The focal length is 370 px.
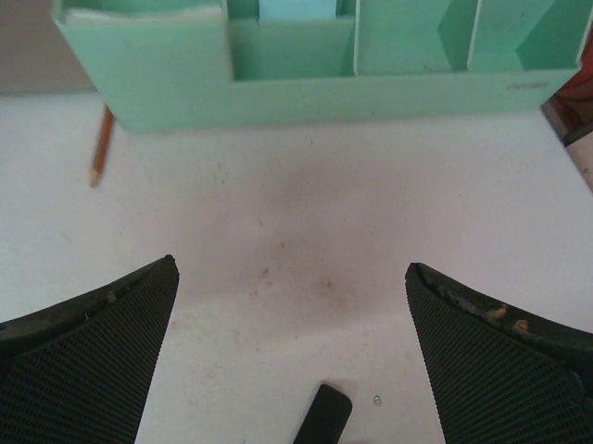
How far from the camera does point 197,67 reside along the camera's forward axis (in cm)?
21.8

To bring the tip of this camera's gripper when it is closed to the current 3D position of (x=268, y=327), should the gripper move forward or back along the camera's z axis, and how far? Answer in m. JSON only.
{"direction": "forward", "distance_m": 0.073}

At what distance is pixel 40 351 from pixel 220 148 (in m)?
0.212

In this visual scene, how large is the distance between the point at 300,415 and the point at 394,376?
6.0 cm

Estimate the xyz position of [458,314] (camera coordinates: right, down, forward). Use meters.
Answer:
(0.047, 0.026, 0.105)

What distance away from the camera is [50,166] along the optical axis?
251 mm

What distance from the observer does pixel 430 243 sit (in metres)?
0.251

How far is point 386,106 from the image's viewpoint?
276mm

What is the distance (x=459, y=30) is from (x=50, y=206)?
0.307 m

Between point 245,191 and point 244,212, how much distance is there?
0.050 feet

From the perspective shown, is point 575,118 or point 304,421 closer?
point 304,421

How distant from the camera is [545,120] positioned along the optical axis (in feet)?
0.987

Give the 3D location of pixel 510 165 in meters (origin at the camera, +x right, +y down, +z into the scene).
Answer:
(0.166, -0.047, 0.281)

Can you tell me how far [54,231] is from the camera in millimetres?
234

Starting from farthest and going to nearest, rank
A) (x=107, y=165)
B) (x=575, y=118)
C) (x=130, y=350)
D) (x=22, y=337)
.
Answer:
(x=575, y=118) > (x=107, y=165) > (x=130, y=350) > (x=22, y=337)

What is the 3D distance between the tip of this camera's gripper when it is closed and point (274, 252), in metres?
0.092

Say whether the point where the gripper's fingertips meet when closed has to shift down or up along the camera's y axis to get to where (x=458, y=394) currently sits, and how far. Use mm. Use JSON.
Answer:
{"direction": "down", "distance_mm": 31}

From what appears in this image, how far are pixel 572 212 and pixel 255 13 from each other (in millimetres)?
267

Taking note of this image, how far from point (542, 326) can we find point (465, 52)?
0.774 ft

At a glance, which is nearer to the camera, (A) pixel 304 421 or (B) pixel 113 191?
(A) pixel 304 421

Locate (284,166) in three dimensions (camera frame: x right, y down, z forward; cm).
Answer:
(-0.8, -4.3, 26.5)

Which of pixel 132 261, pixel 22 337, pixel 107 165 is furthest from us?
pixel 107 165

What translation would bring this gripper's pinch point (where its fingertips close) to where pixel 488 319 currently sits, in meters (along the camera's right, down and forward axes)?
(0.049, 0.005, -0.061)

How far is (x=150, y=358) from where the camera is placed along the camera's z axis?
123 millimetres

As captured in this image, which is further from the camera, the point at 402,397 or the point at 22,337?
the point at 402,397

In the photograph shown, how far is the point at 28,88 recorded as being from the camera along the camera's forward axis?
26.7 cm

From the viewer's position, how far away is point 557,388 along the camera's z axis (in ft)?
0.214
